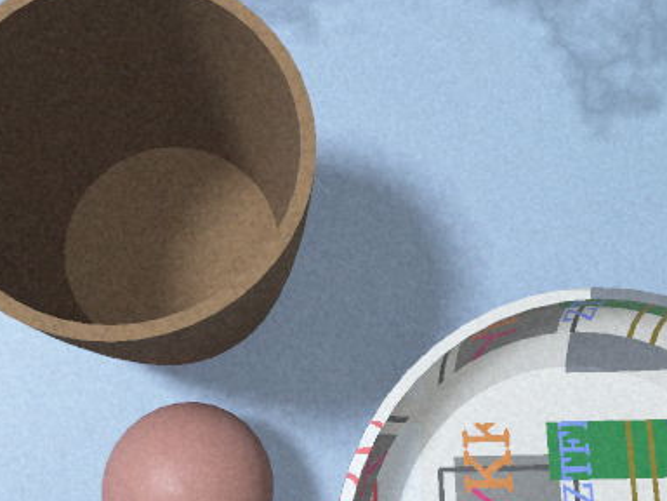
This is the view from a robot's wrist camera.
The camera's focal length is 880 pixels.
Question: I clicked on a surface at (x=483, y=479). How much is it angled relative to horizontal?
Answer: 0°

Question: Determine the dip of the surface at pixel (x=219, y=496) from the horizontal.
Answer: 25°

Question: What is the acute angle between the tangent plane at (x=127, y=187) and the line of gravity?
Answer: 90°

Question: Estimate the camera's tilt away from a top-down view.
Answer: 14°

